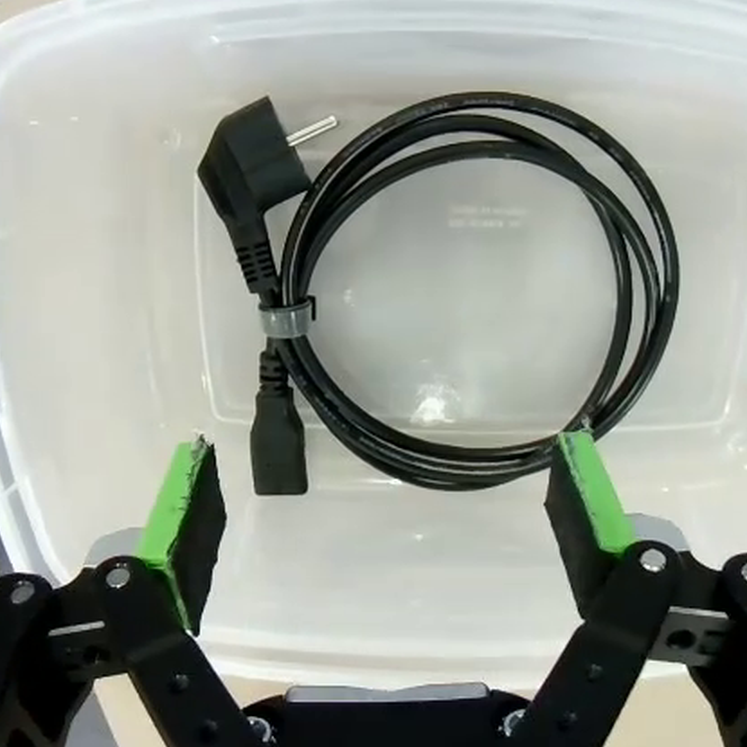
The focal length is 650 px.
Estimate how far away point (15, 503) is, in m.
0.187
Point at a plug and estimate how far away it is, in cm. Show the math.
Pixel: (276, 431)
Opposite edges: (271, 349), (281, 493)
Apparent span = sqrt((281 - 271)^2 + (493 - 349)^2) = 144 px
Physical span ≈ 6.1 cm
Distance from the camera = focal length * physical span / apparent span = 650 * 6.1 / 144 = 27.5 cm
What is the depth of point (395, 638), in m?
0.210
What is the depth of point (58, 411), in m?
0.213
